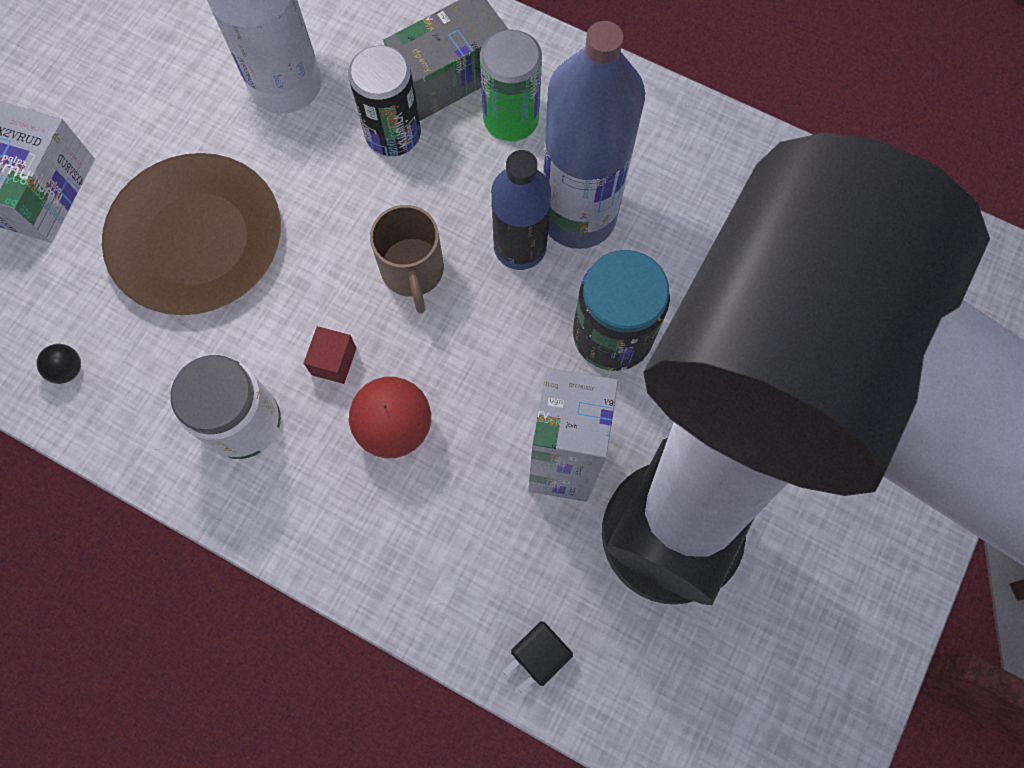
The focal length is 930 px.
### Of the spot at pixel (670, 362) and the can at (385, 100), which one is farther from the camera?
The can at (385, 100).

### Of the plate at (191, 234) and the bottle at (591, 137), which one is farther from the camera?
The plate.

### Of the spot at pixel (776, 374) and the spot at pixel (59, 203), which one is farther from the camera?
The spot at pixel (59, 203).

### How far away does the box at (447, 52) sit from the point where this was shot?
103.1cm.

### How far does the spot at pixel (221, 293) lie from the point of view of this shot?
101.3cm.

### camera to the spot at pixel (557, 318) distance pls
101.9cm.

### Estimate depth: the spot at pixel (502, 280).
103.2cm.

### Guess how far the spot at pixel (7, 141) is from the lens.
98.9cm.

